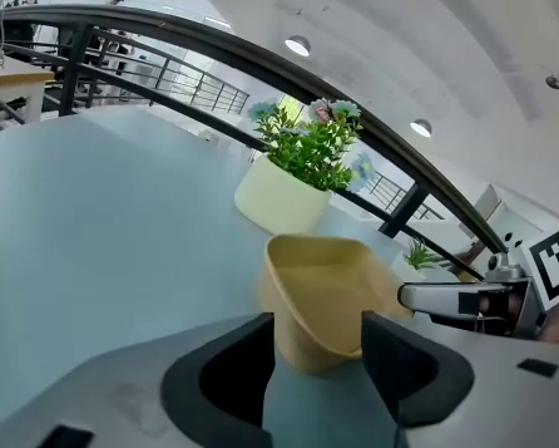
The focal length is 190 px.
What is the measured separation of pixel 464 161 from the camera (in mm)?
2789

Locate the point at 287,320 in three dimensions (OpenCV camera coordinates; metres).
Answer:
(0.003, 0.058, 0.108)

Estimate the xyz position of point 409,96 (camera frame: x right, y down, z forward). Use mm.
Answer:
(3261, -3439, 3652)

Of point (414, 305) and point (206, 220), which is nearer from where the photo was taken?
point (414, 305)

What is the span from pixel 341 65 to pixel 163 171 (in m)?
6.280

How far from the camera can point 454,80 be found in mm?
2210

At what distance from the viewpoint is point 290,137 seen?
21.6cm

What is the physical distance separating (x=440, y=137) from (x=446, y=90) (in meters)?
1.336

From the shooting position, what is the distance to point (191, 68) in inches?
133.49

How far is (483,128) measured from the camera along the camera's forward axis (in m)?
2.469

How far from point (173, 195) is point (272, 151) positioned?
0.423 feet

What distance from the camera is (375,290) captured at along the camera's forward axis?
0.664ft

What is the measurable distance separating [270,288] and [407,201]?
0.627 metres

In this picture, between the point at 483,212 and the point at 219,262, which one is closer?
the point at 219,262

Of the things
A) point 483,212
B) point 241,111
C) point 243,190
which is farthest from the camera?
point 241,111

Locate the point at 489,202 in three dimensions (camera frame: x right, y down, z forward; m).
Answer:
(4.647, -0.479, 2.660)

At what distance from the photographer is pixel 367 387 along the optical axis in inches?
4.49

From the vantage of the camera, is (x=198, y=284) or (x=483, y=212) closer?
(x=198, y=284)

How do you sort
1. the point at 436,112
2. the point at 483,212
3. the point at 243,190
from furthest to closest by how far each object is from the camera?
the point at 436,112
the point at 483,212
the point at 243,190

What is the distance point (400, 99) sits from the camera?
406.7cm

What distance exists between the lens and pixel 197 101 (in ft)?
13.355

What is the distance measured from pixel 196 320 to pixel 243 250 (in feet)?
0.286

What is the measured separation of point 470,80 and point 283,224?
185.51 inches
